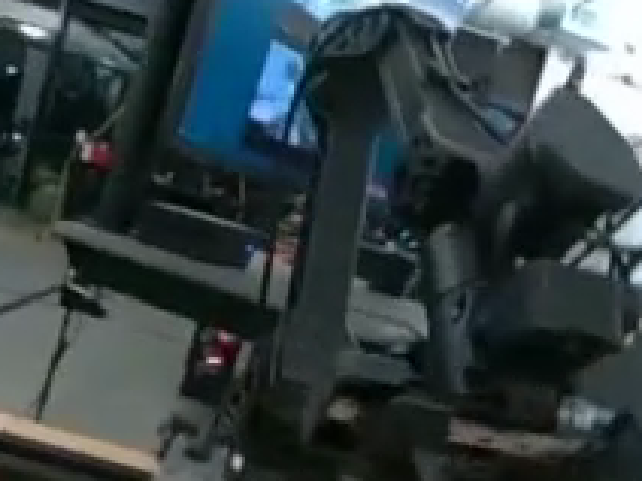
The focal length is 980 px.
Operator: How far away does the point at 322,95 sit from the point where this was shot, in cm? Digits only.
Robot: 75.2
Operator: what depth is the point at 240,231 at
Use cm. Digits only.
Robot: 122.9
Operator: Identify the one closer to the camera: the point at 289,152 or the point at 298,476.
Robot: point at 298,476
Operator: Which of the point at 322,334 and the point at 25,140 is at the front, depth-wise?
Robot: point at 322,334
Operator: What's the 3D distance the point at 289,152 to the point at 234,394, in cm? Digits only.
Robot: 57.6
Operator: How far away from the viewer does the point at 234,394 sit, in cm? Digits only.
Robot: 73.7
